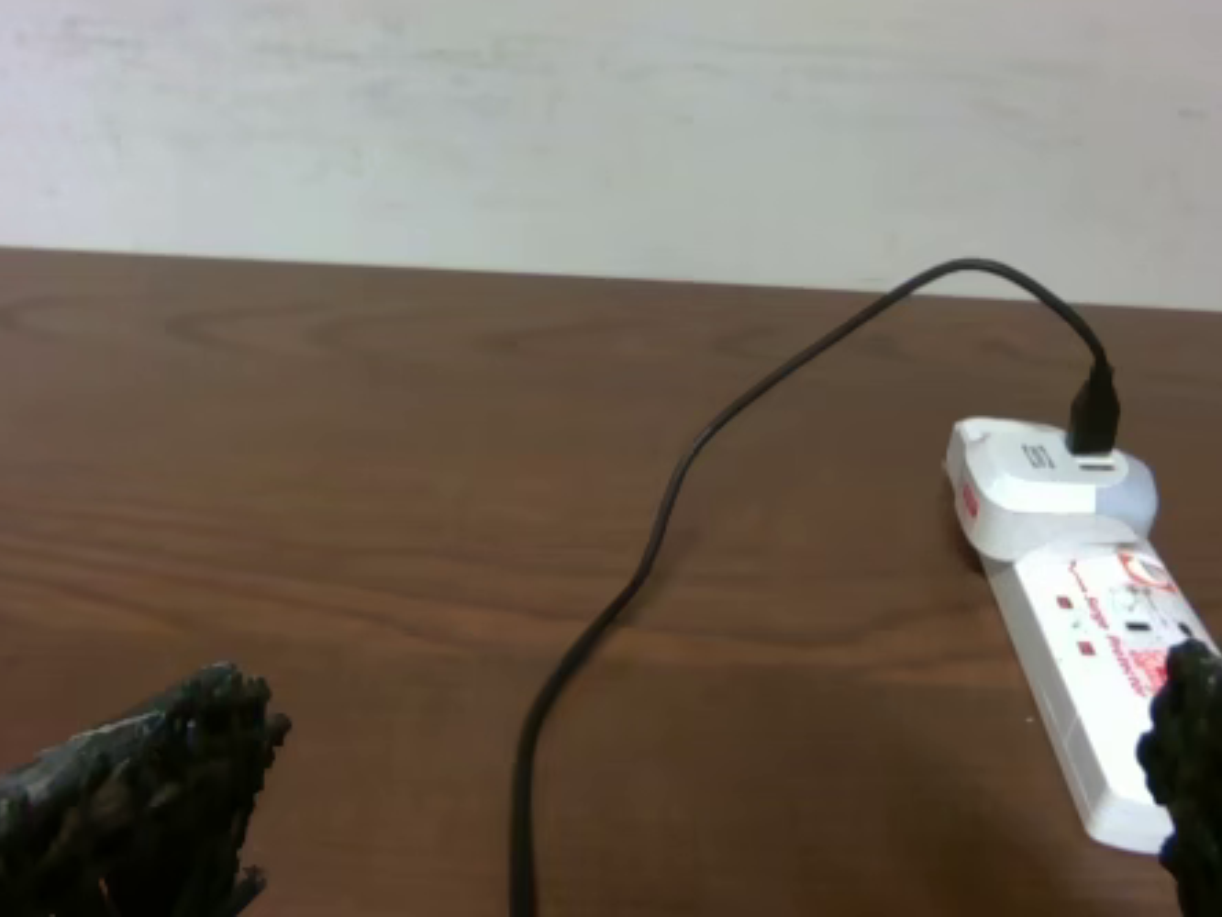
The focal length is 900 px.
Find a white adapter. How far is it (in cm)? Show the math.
Pixel: (1058, 508)
Edge pixels: (1017, 653), (1177, 588)
Apparent size = √((1177 − 1017)² + (653 − 588)²) = 173 px
Actual size ≈ 6.4 cm
Depth = focal length × actual size / apparent size = 900 × 6.4 / 173 = 33.3 cm
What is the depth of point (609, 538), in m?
0.381
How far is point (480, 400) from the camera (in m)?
0.475
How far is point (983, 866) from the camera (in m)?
0.258
